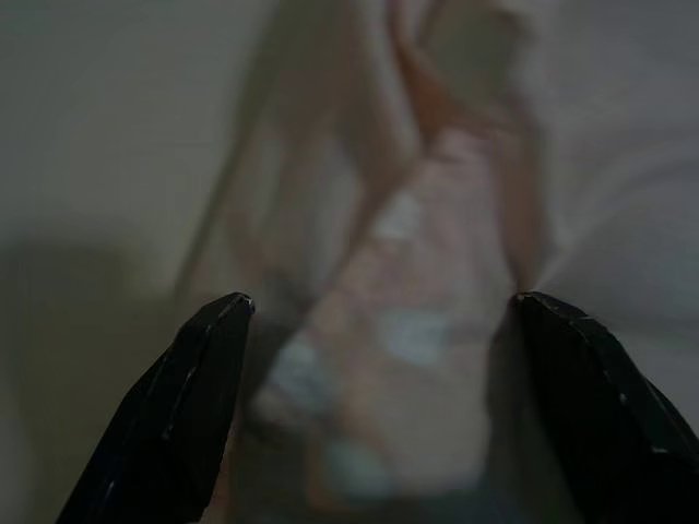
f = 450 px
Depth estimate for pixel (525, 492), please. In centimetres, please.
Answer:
approximately 9.2 cm
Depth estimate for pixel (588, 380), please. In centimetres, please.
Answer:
approximately 8.0 cm
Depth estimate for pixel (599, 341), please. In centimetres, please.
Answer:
approximately 8.0 cm
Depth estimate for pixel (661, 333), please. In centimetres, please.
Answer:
approximately 10.5 cm
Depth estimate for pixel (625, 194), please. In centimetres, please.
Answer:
approximately 10.3 cm
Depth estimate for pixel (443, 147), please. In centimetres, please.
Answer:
approximately 9.4 cm
